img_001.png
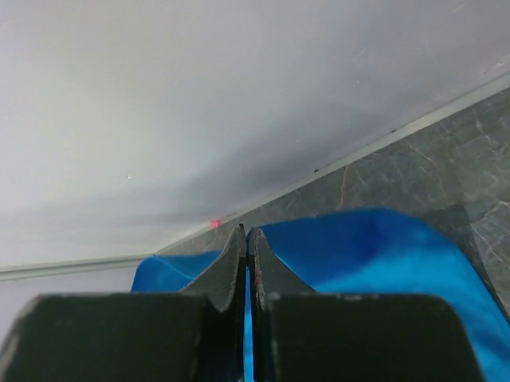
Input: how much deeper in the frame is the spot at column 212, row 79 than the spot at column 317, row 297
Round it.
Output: 16 cm
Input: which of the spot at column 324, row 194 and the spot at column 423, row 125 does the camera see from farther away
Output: the spot at column 324, row 194
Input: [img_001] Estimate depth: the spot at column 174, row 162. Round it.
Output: 31 cm
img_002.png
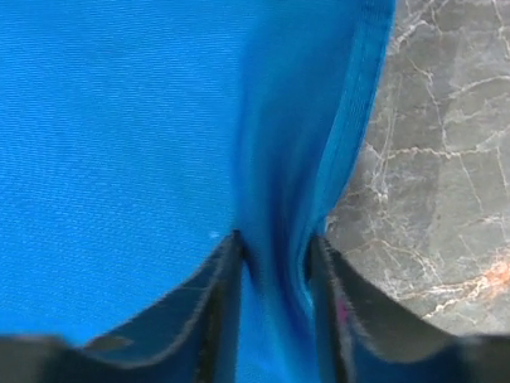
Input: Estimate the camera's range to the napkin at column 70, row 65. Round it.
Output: 14 cm
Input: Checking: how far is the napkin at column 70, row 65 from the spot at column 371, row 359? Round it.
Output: 11 cm
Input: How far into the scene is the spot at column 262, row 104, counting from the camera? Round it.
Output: 14 cm
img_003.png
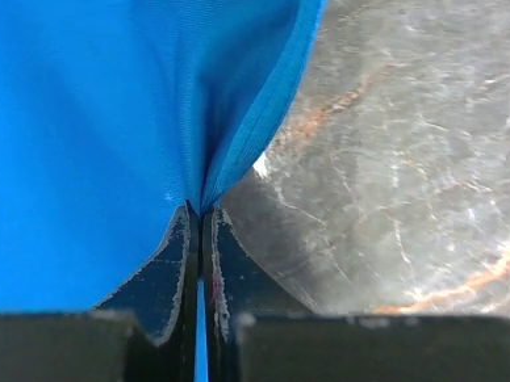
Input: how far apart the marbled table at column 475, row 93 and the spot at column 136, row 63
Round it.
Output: 13 cm
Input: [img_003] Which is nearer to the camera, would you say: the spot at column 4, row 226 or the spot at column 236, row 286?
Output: the spot at column 236, row 286
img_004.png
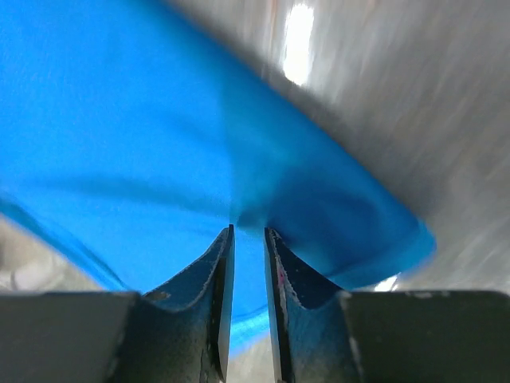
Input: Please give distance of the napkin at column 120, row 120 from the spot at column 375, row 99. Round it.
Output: 12 cm
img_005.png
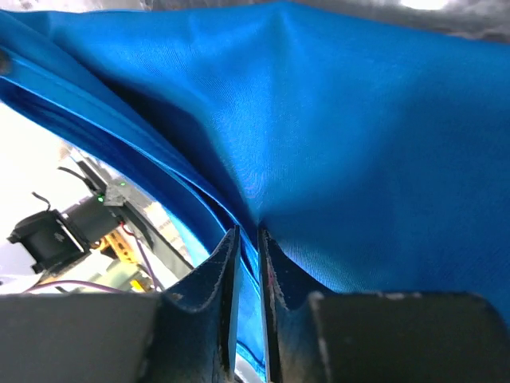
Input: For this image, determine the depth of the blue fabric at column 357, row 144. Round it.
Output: 8 cm
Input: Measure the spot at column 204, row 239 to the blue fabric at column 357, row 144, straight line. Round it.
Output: 12 cm
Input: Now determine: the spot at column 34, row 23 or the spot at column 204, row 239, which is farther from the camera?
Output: the spot at column 204, row 239
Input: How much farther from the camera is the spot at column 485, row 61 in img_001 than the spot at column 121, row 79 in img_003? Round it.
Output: 3 cm
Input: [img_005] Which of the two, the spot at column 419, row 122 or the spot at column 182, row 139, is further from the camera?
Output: the spot at column 182, row 139
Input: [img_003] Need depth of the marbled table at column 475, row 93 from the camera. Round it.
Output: 20 cm
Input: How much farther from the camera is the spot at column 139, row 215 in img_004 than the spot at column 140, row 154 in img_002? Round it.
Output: 4 cm
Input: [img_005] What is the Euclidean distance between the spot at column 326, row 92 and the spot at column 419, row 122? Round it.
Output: 2 cm
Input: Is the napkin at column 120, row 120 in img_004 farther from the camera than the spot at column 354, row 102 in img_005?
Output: yes
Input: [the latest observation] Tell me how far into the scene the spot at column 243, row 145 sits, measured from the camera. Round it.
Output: 11 cm
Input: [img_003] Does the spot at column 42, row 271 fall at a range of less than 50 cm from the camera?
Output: yes
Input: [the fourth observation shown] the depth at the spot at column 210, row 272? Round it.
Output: 9 cm
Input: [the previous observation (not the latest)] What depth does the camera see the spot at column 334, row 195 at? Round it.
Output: 12 cm
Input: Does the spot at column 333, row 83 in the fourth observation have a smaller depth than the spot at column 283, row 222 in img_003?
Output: yes
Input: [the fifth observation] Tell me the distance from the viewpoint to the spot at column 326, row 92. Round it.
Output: 7 cm
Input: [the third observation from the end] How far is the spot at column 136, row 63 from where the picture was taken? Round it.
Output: 18 cm
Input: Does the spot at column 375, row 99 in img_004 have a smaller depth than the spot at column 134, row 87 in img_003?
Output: yes
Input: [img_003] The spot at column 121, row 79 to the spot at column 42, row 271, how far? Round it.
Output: 9 cm
